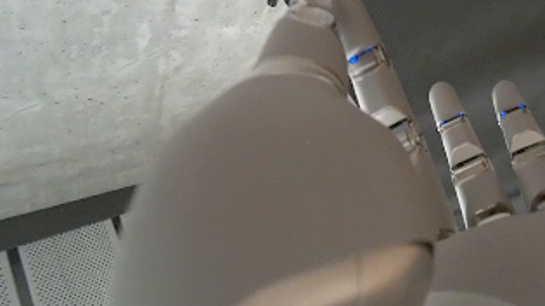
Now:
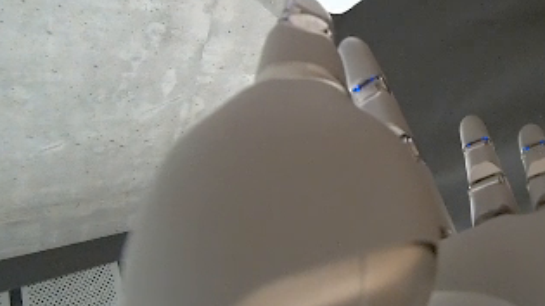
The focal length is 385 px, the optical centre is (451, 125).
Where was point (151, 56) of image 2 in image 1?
[121, 9]
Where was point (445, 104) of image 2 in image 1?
[427, 48]
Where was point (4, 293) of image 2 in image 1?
[1, 253]
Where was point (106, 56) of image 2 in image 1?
[74, 10]
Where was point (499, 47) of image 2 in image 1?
out of view
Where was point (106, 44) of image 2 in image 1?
out of view
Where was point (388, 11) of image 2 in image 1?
out of view
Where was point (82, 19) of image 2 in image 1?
out of view
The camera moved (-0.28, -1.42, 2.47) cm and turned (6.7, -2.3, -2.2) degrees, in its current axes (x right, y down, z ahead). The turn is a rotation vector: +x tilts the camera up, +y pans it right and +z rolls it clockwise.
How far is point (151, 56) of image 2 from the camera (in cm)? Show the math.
Same point in image 1: (121, 9)
Lens distortion: small, but non-square pixels can throw off triangulation
Depth by eye ≈ 79.3 cm
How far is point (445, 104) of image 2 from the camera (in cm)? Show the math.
Same point in image 1: (427, 48)
Lens distortion: small, but non-square pixels can throw off triangulation
Depth by eye ≈ 67.1 cm
